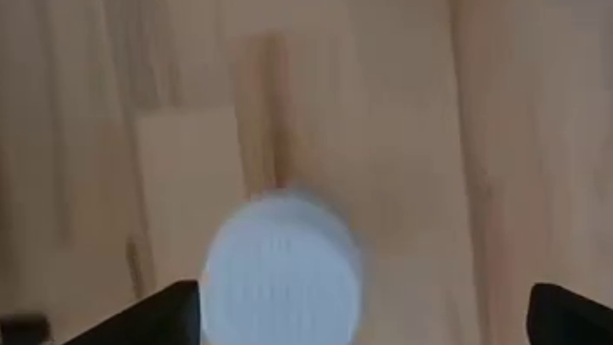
**What's the along-axis gap between the gripper tips and the white-capped bottle seen at column 281, row 283? [centimetres]**
Approximately 3.3 cm

**What lateral correction lines the TCP up with the white-capped bottle seen at column 281, row 283? [centimetres]**
2.1 cm to the left

